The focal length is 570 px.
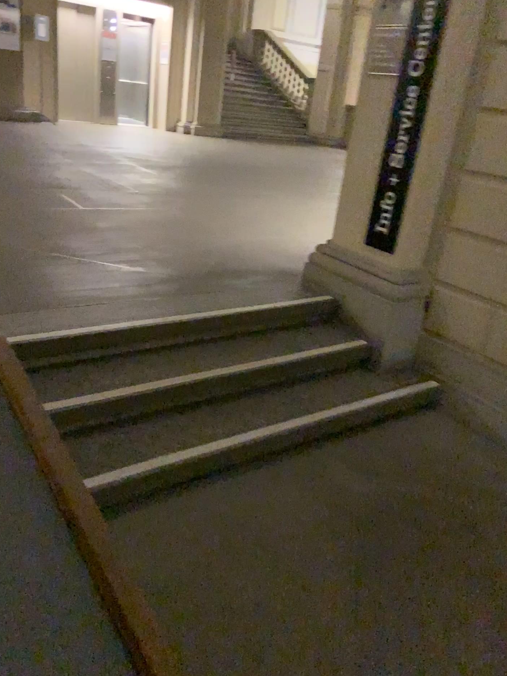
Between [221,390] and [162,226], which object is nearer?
[221,390]

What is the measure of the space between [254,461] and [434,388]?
1.16m

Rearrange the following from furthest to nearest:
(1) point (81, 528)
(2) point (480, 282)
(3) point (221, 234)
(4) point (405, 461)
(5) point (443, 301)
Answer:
(3) point (221, 234), (5) point (443, 301), (2) point (480, 282), (4) point (405, 461), (1) point (81, 528)

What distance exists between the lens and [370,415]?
2.78 meters

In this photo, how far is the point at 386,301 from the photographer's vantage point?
296 cm

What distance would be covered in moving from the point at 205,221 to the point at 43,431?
10.4 feet

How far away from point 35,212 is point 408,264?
2.82 m

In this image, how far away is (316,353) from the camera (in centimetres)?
283

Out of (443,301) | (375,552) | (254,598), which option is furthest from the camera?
(443,301)

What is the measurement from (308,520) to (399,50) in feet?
7.32

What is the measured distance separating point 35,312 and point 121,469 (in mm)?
921

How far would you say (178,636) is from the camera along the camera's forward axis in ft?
5.32

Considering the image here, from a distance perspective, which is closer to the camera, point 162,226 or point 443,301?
point 443,301

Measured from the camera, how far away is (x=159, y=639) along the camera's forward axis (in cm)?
158

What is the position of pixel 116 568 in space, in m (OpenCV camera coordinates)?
(-0.33, 0.55, 1.38)

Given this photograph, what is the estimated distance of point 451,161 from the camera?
9.19 feet

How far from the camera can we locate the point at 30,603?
4.27ft

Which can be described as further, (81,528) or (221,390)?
(221,390)

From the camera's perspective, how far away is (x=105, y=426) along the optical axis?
88.6 inches

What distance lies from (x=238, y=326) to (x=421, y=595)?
5.02 feet

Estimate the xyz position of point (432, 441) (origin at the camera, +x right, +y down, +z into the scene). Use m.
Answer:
(0.85, 0.50, 2.74)

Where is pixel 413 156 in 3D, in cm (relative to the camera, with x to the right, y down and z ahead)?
(77, -88, 276)

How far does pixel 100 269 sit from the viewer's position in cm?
323
